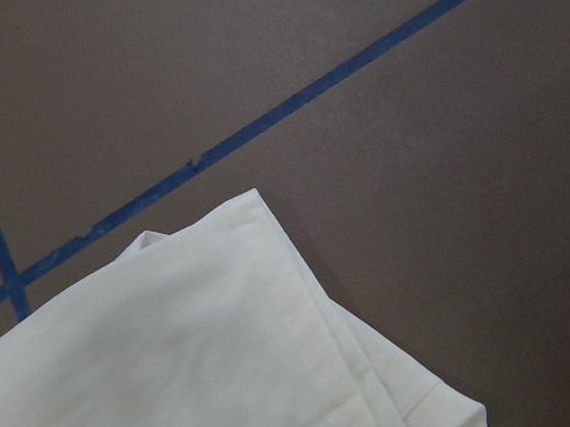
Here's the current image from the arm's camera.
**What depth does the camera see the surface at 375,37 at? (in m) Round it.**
About 0.34 m

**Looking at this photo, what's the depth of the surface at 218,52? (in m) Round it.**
About 0.36 m

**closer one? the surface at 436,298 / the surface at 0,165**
The surface at 436,298

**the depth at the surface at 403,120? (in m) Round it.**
About 0.31 m

